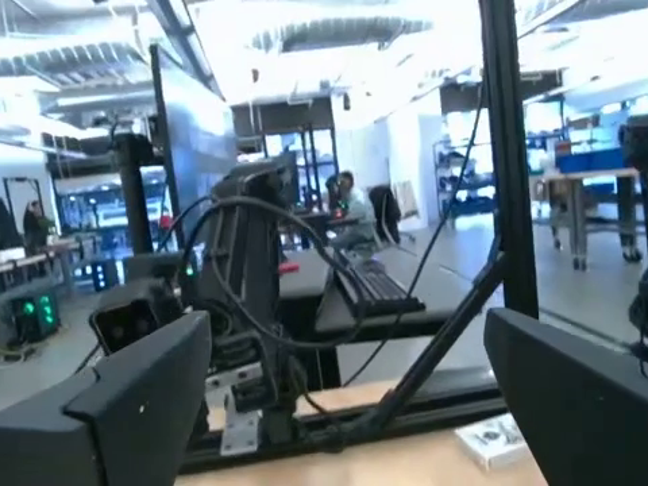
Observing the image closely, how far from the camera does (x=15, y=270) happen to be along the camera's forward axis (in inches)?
166.93

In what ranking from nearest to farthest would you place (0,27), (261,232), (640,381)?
1. (640,381)
2. (261,232)
3. (0,27)

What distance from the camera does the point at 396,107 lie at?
522.3 cm

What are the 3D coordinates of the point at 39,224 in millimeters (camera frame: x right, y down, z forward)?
(-3201, -206, 4751)

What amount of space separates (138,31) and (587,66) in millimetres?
4806

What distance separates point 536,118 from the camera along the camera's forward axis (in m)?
5.19

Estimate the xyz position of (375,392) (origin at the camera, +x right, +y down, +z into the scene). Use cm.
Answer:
(8.7, 25.2, 73.8)

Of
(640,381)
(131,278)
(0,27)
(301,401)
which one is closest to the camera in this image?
(640,381)

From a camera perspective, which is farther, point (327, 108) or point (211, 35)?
point (327, 108)

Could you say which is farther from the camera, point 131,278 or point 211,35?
point 211,35

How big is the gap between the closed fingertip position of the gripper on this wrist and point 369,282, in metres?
1.00

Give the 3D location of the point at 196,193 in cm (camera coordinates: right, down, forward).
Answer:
(-29.8, -11.5, 100.8)

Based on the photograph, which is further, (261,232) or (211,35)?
(211,35)

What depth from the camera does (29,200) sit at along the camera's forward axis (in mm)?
4769

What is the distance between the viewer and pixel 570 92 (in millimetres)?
5141

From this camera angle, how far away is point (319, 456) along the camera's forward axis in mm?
582

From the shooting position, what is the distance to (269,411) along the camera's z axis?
596 mm

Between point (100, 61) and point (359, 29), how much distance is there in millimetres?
2566

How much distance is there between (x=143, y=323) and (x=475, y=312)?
0.45 metres

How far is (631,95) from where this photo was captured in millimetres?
5016

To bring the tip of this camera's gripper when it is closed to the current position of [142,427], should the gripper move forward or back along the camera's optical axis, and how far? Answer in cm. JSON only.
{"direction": "back", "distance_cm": 3.9}

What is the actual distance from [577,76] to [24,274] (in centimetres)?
643.8

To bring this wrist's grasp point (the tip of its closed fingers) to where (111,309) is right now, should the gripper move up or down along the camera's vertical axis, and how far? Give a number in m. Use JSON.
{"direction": "down", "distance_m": 0.028}

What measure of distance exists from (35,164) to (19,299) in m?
1.78

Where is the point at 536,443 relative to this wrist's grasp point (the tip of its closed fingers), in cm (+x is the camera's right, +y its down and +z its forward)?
(3.7, 2.0, -2.1)

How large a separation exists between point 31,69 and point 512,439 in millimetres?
5099

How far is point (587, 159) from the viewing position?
4.00m
